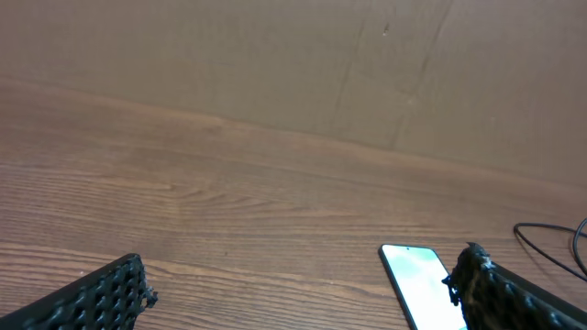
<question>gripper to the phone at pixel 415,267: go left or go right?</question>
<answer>right</answer>
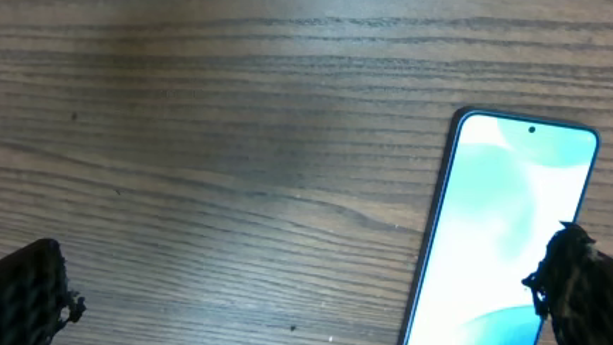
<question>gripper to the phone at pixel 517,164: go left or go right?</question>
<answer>right</answer>
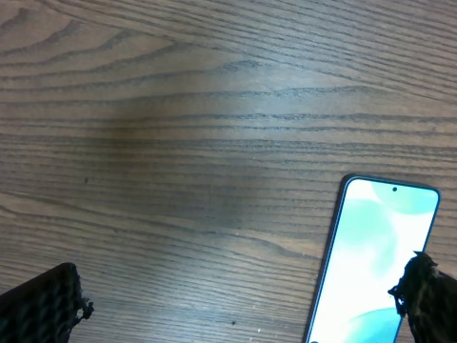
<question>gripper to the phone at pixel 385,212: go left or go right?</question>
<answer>right</answer>
